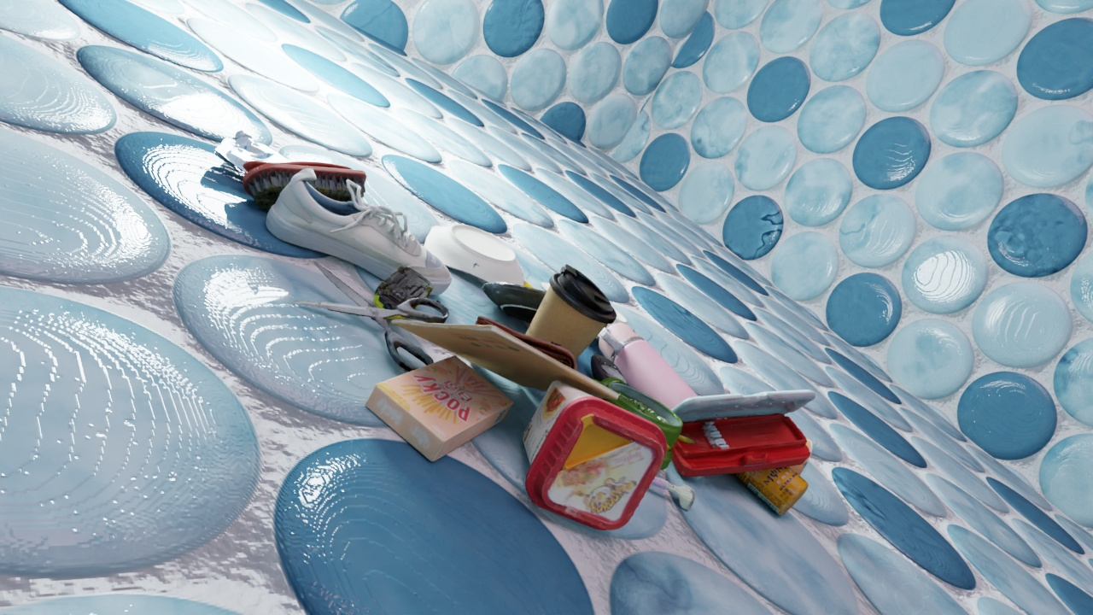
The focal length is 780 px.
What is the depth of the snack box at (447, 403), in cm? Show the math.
Edge pixels: (366, 406), (511, 402)
True span across the line of sight ≈ 14.2 cm
Span in the image = √((511 − 366)² + (406 − 402)²) = 145 px
Depth = focal length × true span / span in the image = 780 × 14.2 / 145 = 76.4 cm
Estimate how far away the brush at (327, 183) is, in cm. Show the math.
Edge pixels: (243, 186), (365, 187)
True span across the line of sight ≈ 15.3 cm
Span in the image = √((365 − 243)² + (187 − 186)²) = 122 px
Depth = focal length × true span / span in the image = 780 × 15.3 / 122 = 97.8 cm
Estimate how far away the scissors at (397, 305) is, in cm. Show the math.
Edge pixels: (299, 301), (413, 370)
True span across the line of sight ≈ 14.2 cm
Span in the image = √((413 − 299)² + (370 − 301)²) = 133 px
Depth = focal length × true span / span in the image = 780 × 14.2 / 133 = 83.3 cm
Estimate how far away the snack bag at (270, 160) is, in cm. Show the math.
Edge pixels: (215, 151), (349, 197)
True span across the line of sight ≈ 18.8 cm
Span in the image = √((349 − 215)² + (197 − 151)²) = 142 px
Depth = focal length × true span / span in the image = 780 × 18.8 / 142 = 103.3 cm
